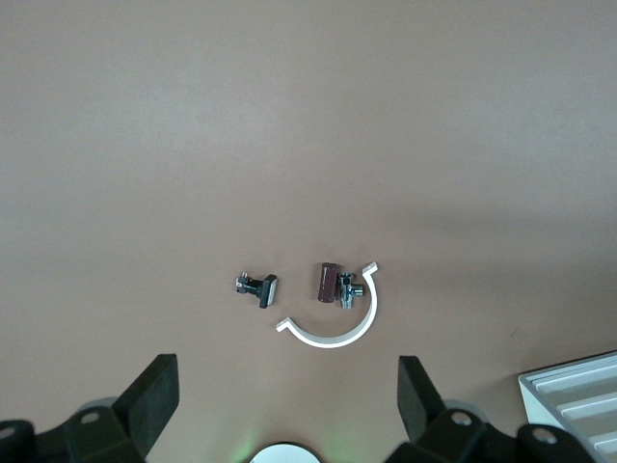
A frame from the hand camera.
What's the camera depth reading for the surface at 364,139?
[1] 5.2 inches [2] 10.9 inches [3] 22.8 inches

3

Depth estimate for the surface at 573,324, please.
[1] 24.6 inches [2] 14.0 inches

1

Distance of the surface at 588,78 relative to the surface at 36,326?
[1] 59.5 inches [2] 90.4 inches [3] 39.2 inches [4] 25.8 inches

3

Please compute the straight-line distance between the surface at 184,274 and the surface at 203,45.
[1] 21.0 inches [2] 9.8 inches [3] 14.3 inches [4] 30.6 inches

3

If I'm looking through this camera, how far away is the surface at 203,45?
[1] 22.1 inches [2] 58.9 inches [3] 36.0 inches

1

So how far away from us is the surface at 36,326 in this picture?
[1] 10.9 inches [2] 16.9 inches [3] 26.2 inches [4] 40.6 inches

3

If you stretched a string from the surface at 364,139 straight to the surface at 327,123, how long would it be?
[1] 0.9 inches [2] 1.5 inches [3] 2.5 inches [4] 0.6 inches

3

